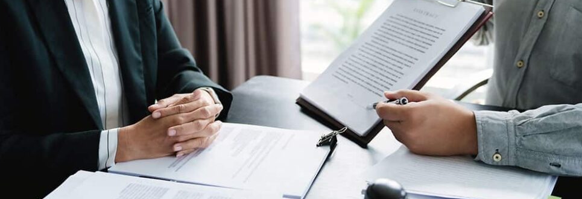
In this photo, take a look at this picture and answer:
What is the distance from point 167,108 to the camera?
1050 mm

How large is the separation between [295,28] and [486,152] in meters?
1.59

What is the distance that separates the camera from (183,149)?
99 cm

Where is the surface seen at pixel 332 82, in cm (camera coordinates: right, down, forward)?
(10, -4, 126)

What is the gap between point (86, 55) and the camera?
114cm

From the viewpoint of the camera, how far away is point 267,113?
123 cm

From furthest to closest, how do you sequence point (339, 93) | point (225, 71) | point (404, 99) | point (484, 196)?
point (225, 71)
point (339, 93)
point (404, 99)
point (484, 196)

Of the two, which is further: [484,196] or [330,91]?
[330,91]

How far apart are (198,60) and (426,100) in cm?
169

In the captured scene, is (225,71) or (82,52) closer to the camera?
(82,52)

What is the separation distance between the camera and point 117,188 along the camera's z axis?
2.73ft

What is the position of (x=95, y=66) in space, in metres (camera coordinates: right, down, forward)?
(-0.41, -0.07, 1.16)

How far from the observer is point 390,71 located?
115 centimetres

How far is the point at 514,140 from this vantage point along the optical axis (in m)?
0.88

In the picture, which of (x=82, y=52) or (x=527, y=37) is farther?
(x=527, y=37)

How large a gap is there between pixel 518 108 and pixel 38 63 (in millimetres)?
1085

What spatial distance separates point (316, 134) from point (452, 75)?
1.95 meters

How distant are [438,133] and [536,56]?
547mm

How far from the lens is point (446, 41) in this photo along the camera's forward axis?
1083 millimetres

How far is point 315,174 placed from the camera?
906 mm

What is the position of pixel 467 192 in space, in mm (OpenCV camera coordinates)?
(259, 135, 797)

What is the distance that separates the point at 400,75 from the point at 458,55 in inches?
70.8

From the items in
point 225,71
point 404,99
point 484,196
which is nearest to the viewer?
point 484,196
